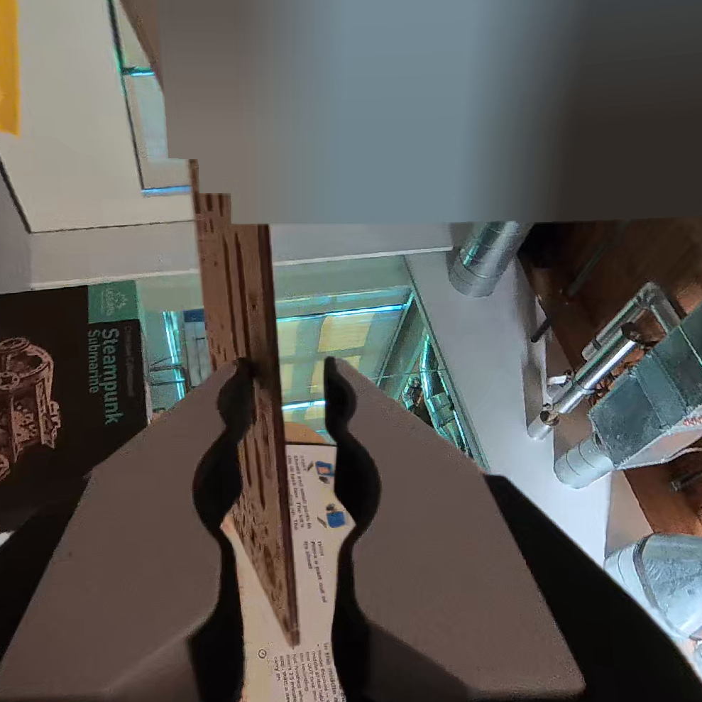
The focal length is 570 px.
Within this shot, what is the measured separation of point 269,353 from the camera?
0.432 feet

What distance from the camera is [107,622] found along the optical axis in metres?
0.065

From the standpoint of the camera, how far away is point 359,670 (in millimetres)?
69

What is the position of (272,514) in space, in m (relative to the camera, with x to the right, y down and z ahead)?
(-0.022, 0.046, 0.150)

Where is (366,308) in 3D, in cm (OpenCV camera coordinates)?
(10.8, -29.6, 507.5)

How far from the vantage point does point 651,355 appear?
2475 mm

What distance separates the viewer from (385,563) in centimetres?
7.7

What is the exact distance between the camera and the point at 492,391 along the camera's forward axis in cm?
344.0

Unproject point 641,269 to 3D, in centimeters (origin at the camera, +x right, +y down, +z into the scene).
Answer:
(162.2, -40.4, 350.4)

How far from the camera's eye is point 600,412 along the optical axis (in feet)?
9.236

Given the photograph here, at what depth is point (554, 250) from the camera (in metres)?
4.185

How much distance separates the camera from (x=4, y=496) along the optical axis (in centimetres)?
35.7
